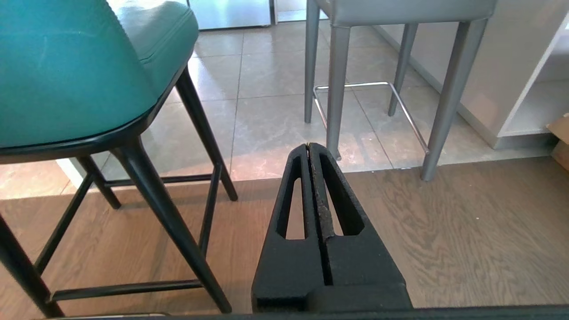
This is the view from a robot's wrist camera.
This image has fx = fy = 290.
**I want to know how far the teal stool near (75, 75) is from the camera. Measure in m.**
About 0.286 meters.

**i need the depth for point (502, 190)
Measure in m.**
About 0.988 meters.

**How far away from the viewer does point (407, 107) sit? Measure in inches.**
About 55.2 inches.

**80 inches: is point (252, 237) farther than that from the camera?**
Nope.

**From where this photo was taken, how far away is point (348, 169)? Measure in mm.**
About 1096 millimeters.

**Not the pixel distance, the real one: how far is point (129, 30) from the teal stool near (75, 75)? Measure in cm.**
About 17.0 centimeters.

